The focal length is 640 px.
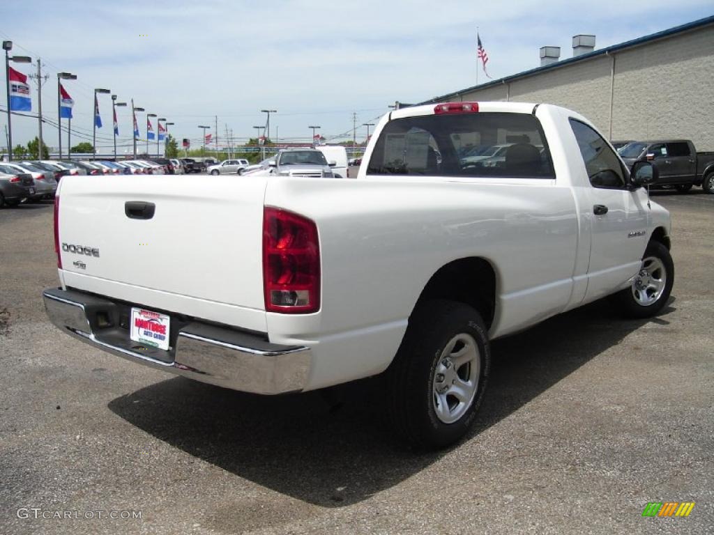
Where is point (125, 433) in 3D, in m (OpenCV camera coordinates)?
(-1.34, 0.96, 3.73)

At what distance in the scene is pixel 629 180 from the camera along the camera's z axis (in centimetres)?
545

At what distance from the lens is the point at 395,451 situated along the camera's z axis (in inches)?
138

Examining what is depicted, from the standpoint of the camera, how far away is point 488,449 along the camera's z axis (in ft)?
11.5

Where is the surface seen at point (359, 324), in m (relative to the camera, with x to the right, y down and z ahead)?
(0.01, 0.26, 2.92)

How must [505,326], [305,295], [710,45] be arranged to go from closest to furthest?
1. [305,295]
2. [505,326]
3. [710,45]

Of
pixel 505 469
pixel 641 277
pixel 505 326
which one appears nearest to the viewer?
pixel 505 469

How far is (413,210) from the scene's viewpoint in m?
3.13

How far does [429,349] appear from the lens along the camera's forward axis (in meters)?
3.25

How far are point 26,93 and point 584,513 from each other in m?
36.1

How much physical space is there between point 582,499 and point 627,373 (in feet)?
6.59

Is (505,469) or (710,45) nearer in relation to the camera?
(505,469)

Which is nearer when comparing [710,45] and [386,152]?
[386,152]

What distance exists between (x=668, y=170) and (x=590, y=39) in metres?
15.0

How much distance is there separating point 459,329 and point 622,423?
1.27 meters

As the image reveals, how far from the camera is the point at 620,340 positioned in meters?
5.60

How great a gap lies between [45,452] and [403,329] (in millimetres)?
2052

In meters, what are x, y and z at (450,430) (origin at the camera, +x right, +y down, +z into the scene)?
(0.50, 0.88, 3.47)

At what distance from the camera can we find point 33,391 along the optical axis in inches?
171

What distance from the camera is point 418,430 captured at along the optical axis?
330cm

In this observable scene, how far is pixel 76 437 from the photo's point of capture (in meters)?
3.67

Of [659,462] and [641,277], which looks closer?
[659,462]

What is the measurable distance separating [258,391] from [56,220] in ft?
6.26
